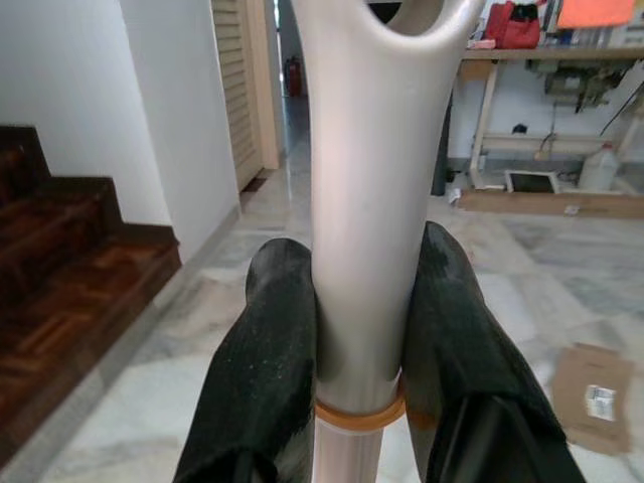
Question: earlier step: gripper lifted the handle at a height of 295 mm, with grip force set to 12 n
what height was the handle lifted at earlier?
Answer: it was lifted at a height of 295 mm.

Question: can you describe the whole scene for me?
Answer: a gripper with black fingers holds a pale cylindrical handle with an orange ring near its lower end. on the left are dark wooden steps beside a white wall, with a louvered door further back. on the right there's a table with a red bag on it, and a flat piece of brown cardboard lies on the pale marble-look floor.

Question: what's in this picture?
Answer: two dark gripper fingers are holding a pale, tube-shaped handle with a hole near the top, inside a home with a marble-look floor.

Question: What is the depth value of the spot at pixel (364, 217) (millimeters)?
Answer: 67

